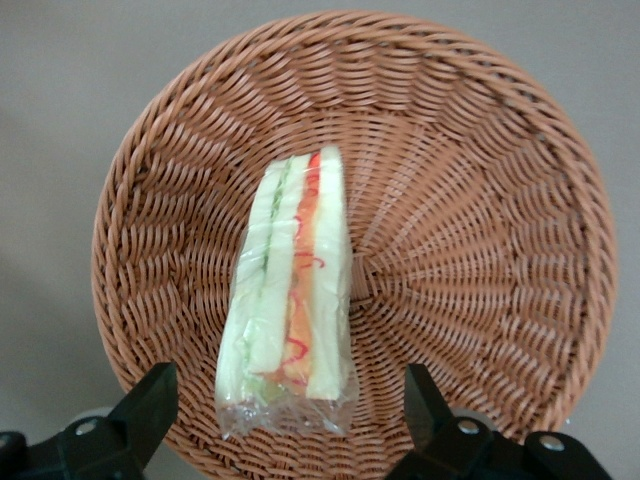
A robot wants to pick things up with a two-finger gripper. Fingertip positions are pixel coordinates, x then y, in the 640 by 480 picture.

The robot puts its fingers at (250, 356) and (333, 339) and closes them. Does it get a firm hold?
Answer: No

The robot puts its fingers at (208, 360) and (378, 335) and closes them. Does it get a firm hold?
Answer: Yes

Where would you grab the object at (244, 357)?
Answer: [[209, 318], [370, 315]]

